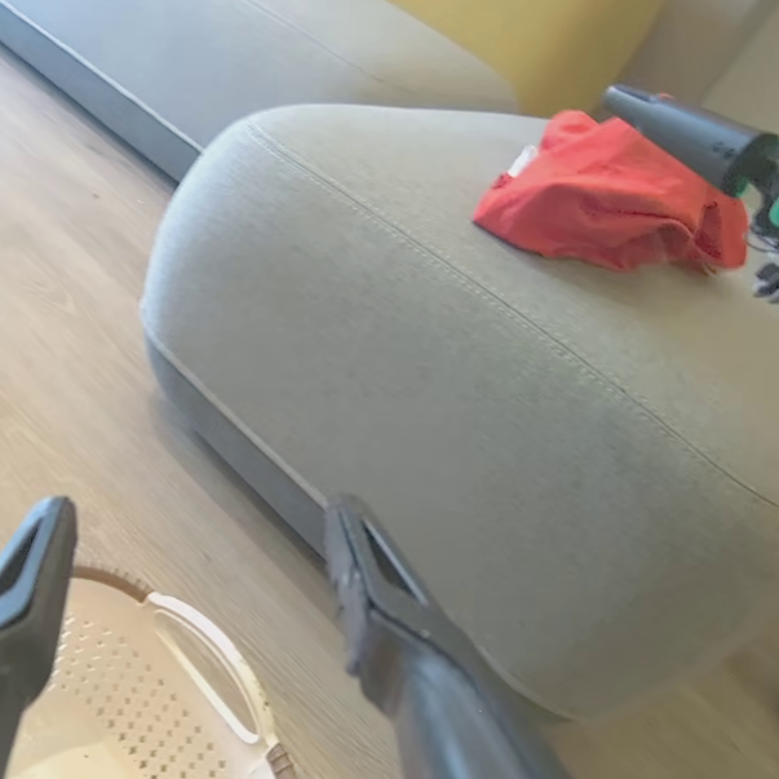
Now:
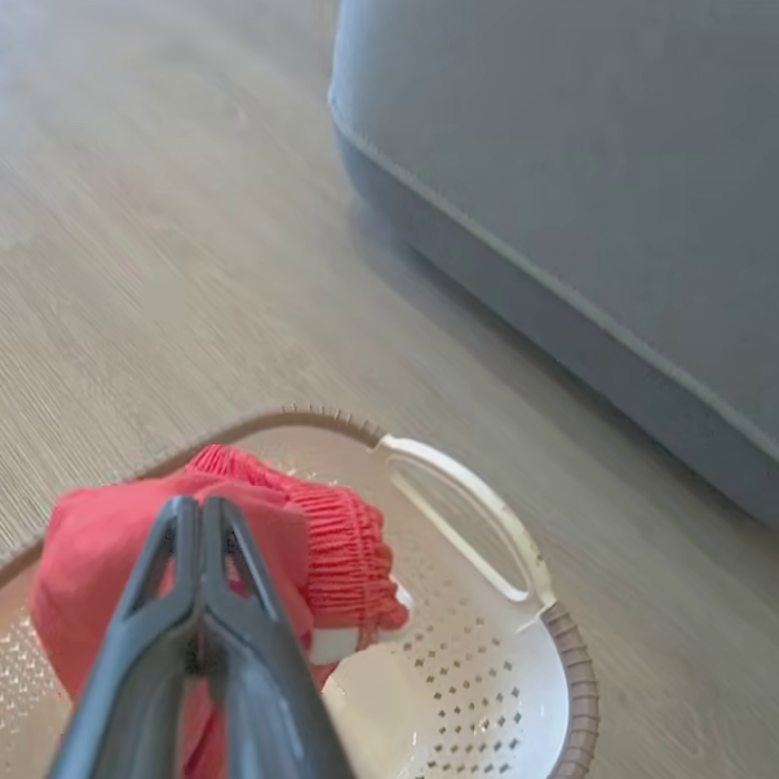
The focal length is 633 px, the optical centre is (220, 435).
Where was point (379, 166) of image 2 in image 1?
[175, 368]
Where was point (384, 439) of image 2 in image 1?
[151, 596]
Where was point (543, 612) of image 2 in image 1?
[268, 752]
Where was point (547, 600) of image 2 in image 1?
[271, 741]
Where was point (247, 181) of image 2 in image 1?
[67, 355]
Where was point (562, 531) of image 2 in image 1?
[303, 689]
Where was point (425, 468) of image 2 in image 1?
[182, 622]
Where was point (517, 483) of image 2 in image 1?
[270, 644]
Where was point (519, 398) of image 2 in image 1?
[277, 570]
